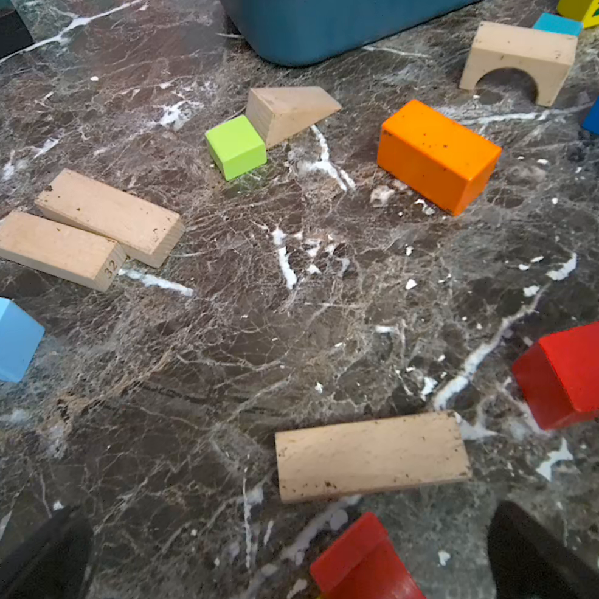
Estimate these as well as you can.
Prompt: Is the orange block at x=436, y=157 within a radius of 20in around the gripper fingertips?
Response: yes

